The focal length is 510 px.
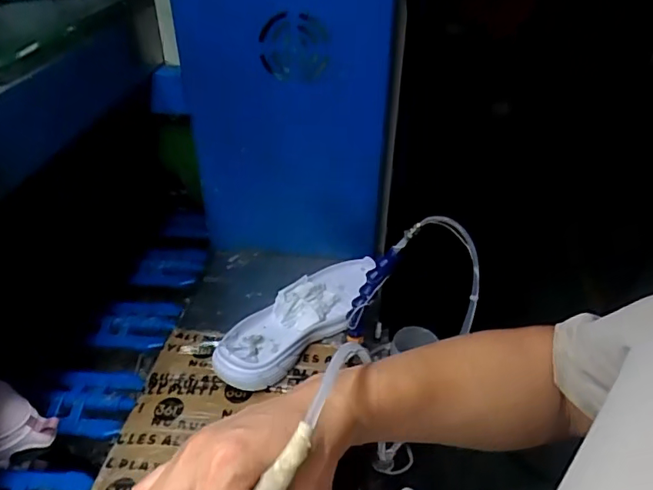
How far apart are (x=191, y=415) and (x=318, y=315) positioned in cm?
21.2

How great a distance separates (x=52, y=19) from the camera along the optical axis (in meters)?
0.66

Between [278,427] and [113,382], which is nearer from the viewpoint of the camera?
[278,427]

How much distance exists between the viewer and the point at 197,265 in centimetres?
89.2

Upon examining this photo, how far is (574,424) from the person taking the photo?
0.40 meters

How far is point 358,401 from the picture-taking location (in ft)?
1.03

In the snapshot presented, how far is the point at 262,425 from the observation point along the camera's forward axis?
0.897ft

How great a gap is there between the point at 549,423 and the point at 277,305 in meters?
0.41

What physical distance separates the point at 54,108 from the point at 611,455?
0.74 m

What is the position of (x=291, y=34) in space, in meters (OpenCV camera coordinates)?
(-0.041, -0.248, 0.598)

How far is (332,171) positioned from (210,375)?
39.6 cm

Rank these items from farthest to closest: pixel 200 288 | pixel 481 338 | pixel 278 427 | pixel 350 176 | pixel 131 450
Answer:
pixel 350 176
pixel 200 288
pixel 131 450
pixel 481 338
pixel 278 427

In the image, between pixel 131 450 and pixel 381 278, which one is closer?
pixel 131 450

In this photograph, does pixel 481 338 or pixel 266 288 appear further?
pixel 266 288

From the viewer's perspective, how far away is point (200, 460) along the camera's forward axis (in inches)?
10.14

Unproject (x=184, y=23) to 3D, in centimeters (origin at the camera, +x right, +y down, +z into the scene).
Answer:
(-24.6, -38.4, 88.1)

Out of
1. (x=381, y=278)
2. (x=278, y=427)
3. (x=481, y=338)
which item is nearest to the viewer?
(x=278, y=427)

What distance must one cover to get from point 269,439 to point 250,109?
53.4 centimetres

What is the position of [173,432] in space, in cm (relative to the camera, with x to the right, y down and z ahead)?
(-17.6, 21.6, 58.9)

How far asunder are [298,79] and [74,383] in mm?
515

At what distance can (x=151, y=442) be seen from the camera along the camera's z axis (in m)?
0.58

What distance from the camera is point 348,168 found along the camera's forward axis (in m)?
0.88

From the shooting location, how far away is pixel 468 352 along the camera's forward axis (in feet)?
1.22
